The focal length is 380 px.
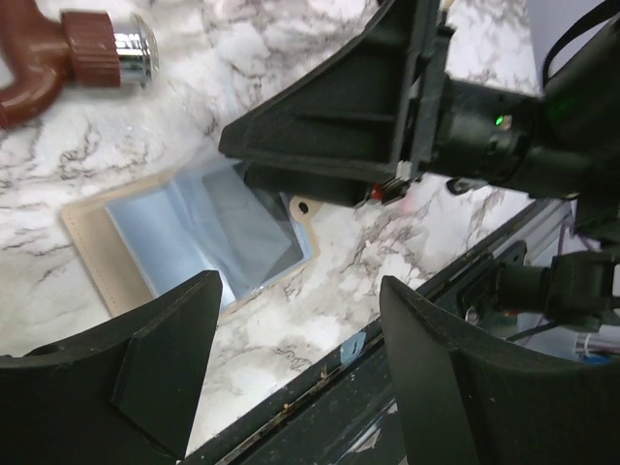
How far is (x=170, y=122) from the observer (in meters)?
0.25

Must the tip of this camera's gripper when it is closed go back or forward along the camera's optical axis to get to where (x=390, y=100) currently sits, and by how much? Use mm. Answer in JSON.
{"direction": "forward", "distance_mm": 22}

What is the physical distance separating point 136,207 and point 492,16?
561mm

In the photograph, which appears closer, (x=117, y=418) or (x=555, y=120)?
(x=117, y=418)

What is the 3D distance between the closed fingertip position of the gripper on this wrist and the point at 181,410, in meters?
0.06

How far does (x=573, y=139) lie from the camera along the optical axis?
0.602ft

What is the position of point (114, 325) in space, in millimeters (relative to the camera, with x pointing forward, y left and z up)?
(90, 47, -21)

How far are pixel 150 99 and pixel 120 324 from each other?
19.1 centimetres

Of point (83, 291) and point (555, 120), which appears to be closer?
point (555, 120)

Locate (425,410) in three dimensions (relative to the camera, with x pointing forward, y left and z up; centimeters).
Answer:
(8.8, -2.6, -4.0)

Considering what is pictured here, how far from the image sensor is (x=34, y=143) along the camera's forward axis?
0.20 metres

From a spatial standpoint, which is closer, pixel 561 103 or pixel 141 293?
pixel 561 103

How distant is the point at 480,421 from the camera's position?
2.33 inches

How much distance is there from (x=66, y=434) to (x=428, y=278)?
40.3cm

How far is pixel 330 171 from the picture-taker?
0.17 meters

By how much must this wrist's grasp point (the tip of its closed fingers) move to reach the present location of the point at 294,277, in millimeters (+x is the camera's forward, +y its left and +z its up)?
(160, 8, -14)

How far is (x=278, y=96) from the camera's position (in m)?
0.17

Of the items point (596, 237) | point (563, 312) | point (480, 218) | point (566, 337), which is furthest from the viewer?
point (566, 337)

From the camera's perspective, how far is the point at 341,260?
342 millimetres

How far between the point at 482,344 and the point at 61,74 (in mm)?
222

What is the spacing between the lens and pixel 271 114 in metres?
0.17

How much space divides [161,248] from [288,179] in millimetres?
96

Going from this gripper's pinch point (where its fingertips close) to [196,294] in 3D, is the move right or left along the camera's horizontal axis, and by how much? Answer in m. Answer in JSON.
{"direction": "left", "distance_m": 0.030}

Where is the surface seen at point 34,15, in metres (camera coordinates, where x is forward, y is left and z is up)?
(0.181, 0.134, 0.107)

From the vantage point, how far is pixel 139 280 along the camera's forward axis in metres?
0.23

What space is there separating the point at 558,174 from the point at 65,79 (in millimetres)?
270

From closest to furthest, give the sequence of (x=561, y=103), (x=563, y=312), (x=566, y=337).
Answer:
1. (x=561, y=103)
2. (x=563, y=312)
3. (x=566, y=337)
